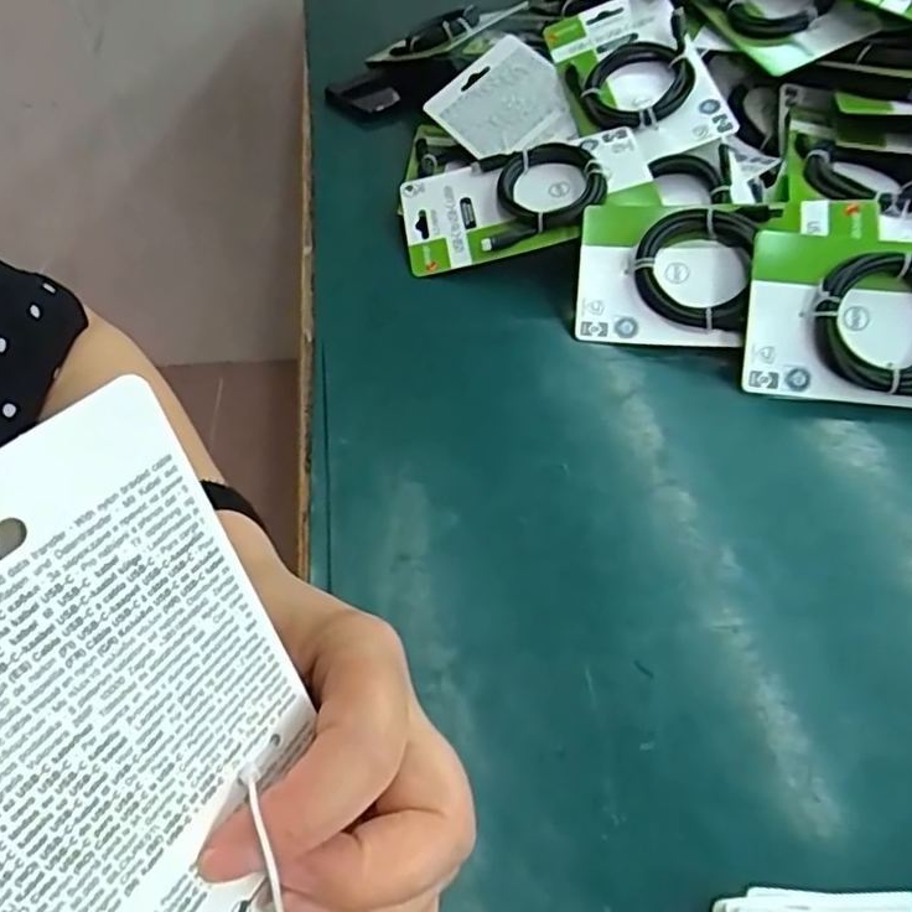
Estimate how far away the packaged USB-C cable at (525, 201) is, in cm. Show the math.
Endpoints: (403, 230), (649, 171)
Real span ≈ 18.8 cm
Apparent span = sqrt((649 - 403)^2 + (230 - 171)^2) = 253 px
Focal length ≈ 750 px
Distance = focal length * real span / apparent span = 750 * 18.8 / 253 = 55.7 cm
